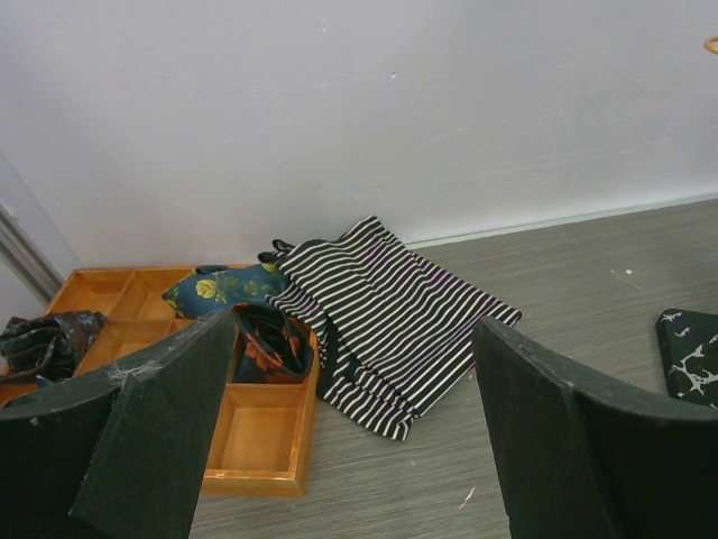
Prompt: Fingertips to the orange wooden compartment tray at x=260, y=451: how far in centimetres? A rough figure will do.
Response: 34 cm.

